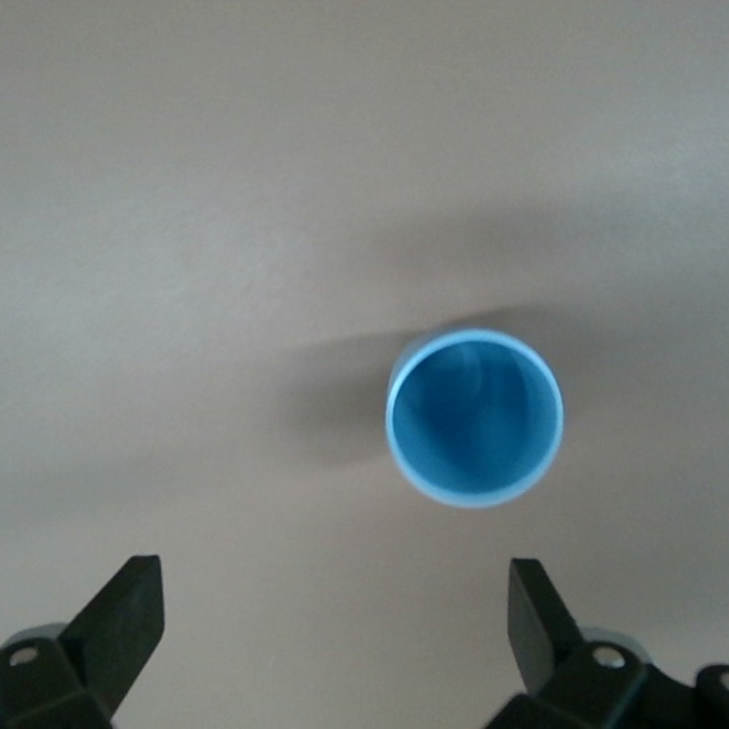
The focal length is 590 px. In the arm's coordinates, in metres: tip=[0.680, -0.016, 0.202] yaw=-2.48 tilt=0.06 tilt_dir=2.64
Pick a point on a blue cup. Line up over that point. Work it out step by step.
Blue cup: pixel (474, 418)
Spot straight below the gripper: (348, 427)
Error right in the image ≈ 0.076 m
Error up in the image ≈ 0.006 m
Image right, in the arm's axes = (cos(yaw), sin(yaw)) = (cos(-2.48), sin(-2.48)) = (-0.789, -0.614)
Image up, in the arm's axes = (-sin(yaw), cos(yaw)) = (0.614, -0.789)
Move = error right × image right + error up × image up = 0.076 × (-0.789, -0.614) + 0.006 × (0.614, -0.789) = (-0.056, -0.051) m
Goal = tip + move = (0.680, -0.016) + (-0.056, -0.051) = (0.624, -0.067) m
Distance to move = √((-0.056)² + (-0.051)²) = 0.076 m
Lined up already (within 0.02 m)? 0.076 ≥ 0.02, so no
